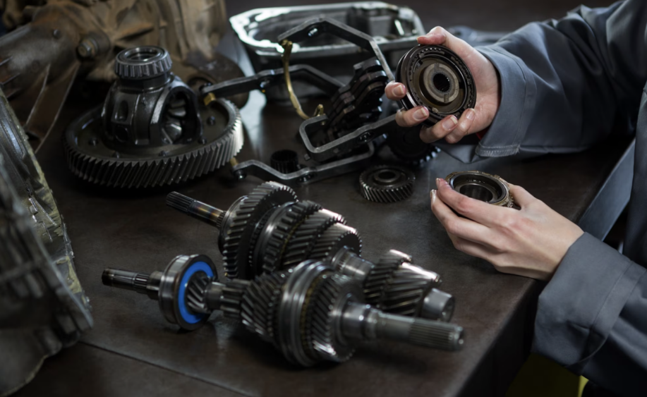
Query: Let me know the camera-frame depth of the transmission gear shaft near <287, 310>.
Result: around 34.2 inches
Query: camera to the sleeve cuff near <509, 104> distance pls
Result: around 45.1 inches
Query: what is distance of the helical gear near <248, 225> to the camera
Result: around 37.5 inches
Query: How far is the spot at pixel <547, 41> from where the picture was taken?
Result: around 48.8 inches
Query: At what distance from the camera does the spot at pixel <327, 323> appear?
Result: around 34.1 inches
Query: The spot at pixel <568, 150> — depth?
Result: around 48.3 inches
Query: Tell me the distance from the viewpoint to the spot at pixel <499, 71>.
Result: around 44.8 inches
